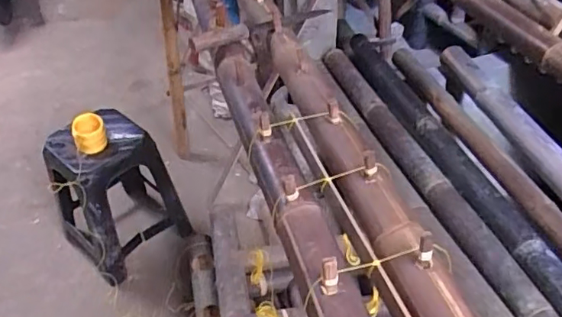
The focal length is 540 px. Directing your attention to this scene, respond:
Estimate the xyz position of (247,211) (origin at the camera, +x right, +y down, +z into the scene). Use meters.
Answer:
(-0.128, 0.206, 2.083)

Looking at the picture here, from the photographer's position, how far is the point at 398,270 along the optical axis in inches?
26.33

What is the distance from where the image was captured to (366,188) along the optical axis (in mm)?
790

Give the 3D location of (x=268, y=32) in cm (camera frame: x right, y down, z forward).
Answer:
(-2.7, -26.4, 115.0)

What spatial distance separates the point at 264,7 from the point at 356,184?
0.627m

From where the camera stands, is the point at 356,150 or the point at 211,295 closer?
the point at 356,150

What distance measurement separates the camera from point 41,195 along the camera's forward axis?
2.118m

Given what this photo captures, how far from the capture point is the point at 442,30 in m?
2.729

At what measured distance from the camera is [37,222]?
2041mm

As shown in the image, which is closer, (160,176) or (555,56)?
(555,56)

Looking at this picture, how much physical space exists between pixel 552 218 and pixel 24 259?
5.682 ft

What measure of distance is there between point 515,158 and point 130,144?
1204 mm

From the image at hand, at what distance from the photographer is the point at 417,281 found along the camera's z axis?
65.4 centimetres

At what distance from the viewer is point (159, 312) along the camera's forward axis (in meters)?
1.746

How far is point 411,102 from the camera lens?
5.647ft

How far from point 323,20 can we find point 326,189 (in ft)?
4.152

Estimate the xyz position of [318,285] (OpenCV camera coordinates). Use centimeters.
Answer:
(4.5, 15.2, 65.0)

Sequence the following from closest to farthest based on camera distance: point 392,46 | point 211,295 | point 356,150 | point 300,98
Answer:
point 356,150 < point 300,98 < point 211,295 < point 392,46

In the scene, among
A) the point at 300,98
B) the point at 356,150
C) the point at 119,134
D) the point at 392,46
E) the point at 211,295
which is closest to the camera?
the point at 356,150

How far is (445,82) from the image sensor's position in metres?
2.144

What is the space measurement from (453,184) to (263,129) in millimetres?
767

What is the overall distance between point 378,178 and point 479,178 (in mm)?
764

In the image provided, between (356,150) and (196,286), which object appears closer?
(356,150)
